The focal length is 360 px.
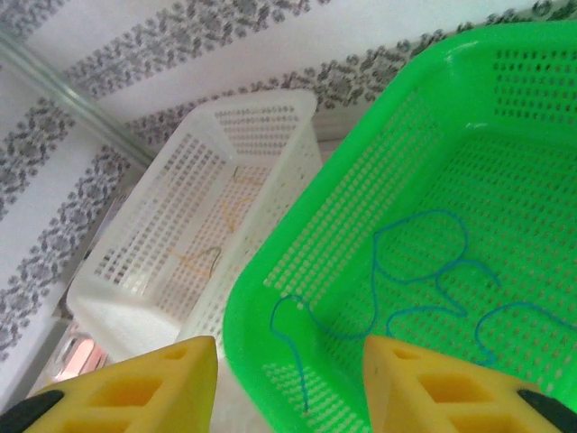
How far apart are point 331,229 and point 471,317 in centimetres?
14.1

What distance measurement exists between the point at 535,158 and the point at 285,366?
296 millimetres

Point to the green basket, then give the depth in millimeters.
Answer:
(297, 271), 336 millimeters

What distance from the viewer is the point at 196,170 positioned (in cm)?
56.5

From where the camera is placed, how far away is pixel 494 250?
0.305m

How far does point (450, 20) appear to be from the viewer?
332mm

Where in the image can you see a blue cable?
[438, 272]

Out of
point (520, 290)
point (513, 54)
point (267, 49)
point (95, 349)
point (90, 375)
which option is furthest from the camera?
point (95, 349)

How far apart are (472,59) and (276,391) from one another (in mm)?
339

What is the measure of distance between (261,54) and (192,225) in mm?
270

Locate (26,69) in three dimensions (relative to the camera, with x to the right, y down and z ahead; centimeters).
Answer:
(-45.6, -26.1, 61.0)

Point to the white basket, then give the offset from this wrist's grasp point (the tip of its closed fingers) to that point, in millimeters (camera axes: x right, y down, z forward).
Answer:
[135,280], offset (-223, 52, 420)

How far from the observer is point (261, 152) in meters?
0.542

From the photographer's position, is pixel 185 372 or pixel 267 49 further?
pixel 267 49

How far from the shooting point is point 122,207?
50.3 centimetres

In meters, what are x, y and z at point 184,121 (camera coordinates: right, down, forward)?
(-0.163, -0.155, 0.554)

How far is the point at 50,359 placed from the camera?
1.880 feet

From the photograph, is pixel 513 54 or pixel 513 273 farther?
pixel 513 54

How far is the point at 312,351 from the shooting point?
33.6 cm

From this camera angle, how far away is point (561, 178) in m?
0.306
